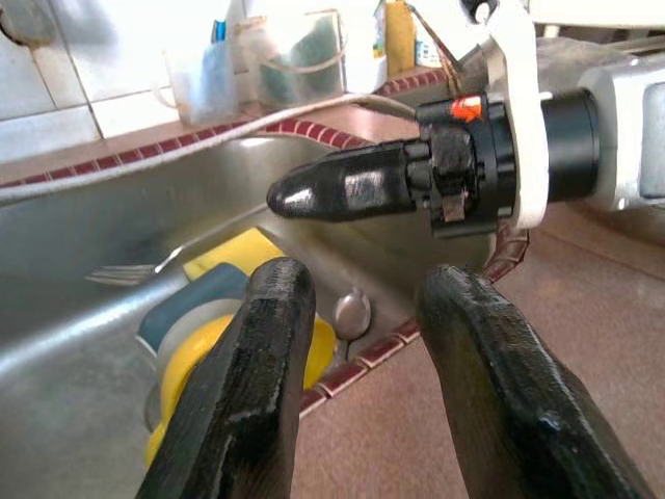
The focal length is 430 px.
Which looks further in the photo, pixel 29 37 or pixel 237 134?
pixel 237 134

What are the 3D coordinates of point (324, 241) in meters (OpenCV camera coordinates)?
(-0.012, -0.006, 0.456)

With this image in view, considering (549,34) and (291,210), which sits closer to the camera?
(291,210)

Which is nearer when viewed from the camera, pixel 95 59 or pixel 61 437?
pixel 61 437

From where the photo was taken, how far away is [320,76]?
0.438m

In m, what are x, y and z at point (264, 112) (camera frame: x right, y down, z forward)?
(-0.076, -0.145, 0.451)

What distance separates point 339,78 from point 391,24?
0.172m

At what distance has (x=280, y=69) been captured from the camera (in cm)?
41.7

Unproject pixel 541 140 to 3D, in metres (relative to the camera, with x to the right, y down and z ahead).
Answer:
(0.075, -0.039, 0.152)

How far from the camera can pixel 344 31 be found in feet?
1.566

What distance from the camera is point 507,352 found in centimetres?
6.5

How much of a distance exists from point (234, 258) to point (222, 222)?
4.3 cm

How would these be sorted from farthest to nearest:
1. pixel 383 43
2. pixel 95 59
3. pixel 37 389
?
pixel 383 43 → pixel 95 59 → pixel 37 389

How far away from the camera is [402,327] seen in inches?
6.93

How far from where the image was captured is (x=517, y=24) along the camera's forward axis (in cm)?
14.6

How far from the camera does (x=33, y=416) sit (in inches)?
13.42

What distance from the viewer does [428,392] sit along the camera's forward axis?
0.146 m

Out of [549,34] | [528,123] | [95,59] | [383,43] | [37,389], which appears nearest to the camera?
[528,123]

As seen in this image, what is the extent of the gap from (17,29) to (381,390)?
37.0cm

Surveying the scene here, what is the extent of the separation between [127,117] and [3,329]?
0.761ft

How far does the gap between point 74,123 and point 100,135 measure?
0.99 inches

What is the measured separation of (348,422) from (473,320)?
81mm

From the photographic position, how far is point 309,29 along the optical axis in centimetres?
41.6
